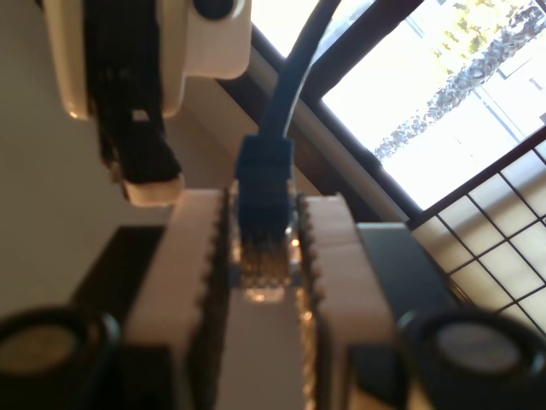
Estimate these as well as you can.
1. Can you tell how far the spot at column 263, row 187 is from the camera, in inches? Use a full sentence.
The spot at column 263, row 187 sits 5.2 inches from the camera.
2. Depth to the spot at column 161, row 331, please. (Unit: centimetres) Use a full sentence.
The estimated depth of the spot at column 161, row 331 from the camera is 7.9 centimetres.
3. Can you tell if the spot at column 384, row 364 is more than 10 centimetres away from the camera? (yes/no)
No
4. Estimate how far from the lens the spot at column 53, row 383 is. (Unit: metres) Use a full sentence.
The estimated depth of the spot at column 53, row 383 from the camera is 0.069 metres.
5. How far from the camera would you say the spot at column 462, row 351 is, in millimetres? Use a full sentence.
The spot at column 462, row 351 sits 74 millimetres from the camera.
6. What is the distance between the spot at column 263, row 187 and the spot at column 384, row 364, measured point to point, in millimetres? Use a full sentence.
In the real scene, the spot at column 263, row 187 and the spot at column 384, row 364 are separated by 66 millimetres, point to point.
